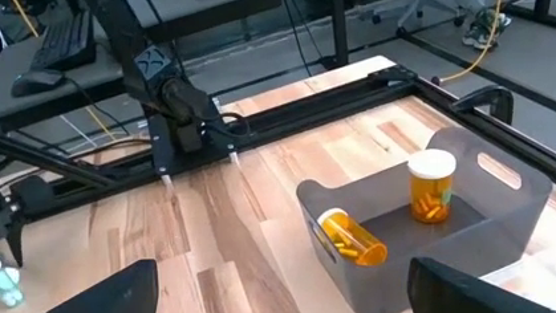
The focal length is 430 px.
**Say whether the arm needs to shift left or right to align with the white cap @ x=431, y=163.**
Horizontally, the white cap @ x=431, y=163 is offset from the gripper to the right.

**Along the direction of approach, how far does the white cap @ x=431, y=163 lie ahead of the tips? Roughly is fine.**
The approach depth from the fingertips to the white cap @ x=431, y=163 is about 33 cm.

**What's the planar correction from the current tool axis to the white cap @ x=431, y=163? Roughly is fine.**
In the tool frame, pointing the fingers straight at the white cap @ x=431, y=163 calls for a shift of 18 cm to the right and 6 cm down.

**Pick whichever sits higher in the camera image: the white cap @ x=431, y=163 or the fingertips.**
In the camera image, the white cap @ x=431, y=163 appears higher than the fingertips.

